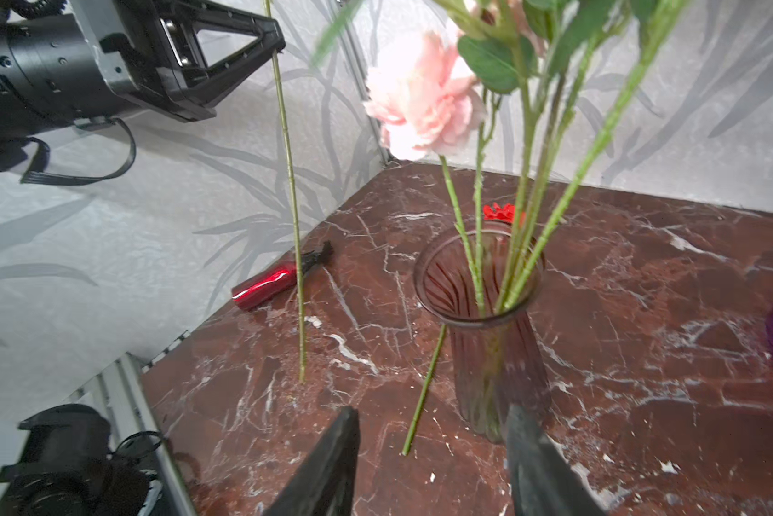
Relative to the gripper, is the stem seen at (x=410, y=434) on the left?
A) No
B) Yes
B
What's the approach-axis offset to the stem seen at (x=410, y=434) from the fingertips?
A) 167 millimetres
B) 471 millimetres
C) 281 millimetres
A
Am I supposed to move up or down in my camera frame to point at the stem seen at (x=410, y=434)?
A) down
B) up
A
